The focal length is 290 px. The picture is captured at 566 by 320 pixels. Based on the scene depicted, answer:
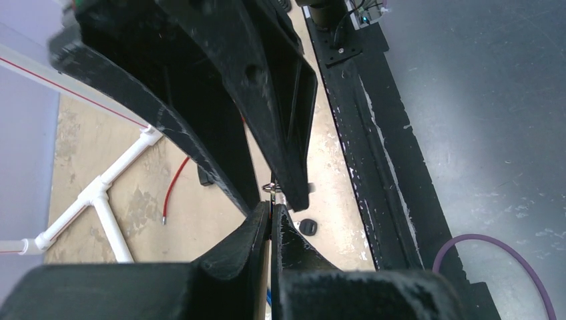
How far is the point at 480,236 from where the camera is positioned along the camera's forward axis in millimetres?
379

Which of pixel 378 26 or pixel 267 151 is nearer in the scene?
pixel 267 151

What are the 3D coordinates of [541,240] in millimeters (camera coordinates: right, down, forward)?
(320, 98, 358)

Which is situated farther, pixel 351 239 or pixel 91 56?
pixel 351 239

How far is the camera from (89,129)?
71.1 centimetres

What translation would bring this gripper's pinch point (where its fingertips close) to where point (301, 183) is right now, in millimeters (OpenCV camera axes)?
(15, -13, 4)

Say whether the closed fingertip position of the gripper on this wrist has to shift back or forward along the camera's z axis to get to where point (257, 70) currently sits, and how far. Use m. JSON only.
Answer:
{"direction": "back", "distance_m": 0.037}

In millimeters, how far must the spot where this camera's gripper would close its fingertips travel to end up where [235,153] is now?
37

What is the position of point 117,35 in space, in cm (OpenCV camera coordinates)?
(-6.4, -4.8, 10.7)

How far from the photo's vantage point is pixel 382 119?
46.6 cm

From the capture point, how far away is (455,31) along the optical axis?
1.527ft

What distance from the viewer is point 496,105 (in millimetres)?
416

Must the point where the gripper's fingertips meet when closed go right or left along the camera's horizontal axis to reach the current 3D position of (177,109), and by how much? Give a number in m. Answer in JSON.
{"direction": "left", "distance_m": 0.040}

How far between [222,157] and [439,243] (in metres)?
0.365

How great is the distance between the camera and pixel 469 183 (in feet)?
1.316

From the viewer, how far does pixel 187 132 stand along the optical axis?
0.430 ft

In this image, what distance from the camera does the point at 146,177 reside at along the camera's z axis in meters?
0.607

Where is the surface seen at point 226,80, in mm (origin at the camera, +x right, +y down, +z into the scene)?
(-24, -32, 112)

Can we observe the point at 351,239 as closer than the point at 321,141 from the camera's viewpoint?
Yes

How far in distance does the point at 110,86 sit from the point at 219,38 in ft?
0.167

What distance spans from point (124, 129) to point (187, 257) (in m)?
0.356

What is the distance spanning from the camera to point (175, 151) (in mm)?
599

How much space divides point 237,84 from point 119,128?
0.682 meters

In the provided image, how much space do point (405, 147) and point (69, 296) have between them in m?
0.462

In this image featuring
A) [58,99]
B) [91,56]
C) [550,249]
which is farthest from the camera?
[58,99]

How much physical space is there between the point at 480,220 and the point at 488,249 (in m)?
0.037

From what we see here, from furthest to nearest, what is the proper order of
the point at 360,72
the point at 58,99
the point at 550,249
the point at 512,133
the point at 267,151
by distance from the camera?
the point at 58,99 → the point at 360,72 → the point at 512,133 → the point at 550,249 → the point at 267,151
